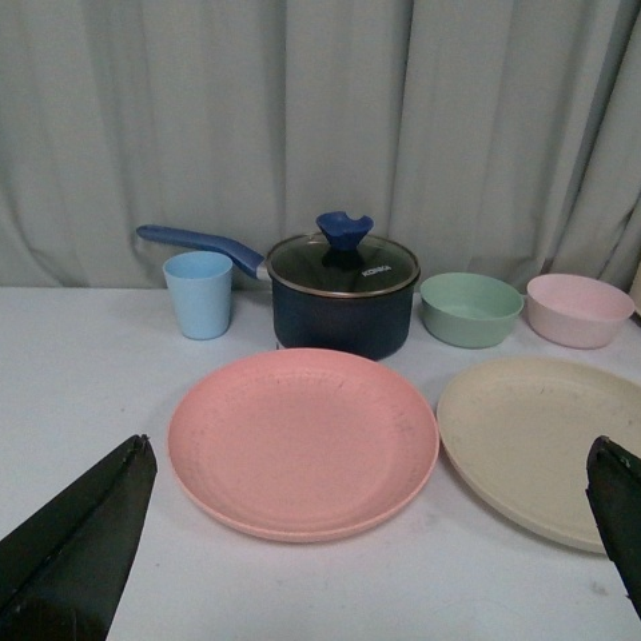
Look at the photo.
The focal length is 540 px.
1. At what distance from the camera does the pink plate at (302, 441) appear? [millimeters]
469 mm
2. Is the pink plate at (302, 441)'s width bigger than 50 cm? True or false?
false
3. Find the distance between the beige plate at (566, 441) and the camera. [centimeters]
47.0 cm
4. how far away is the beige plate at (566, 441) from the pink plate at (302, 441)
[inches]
9.2 in
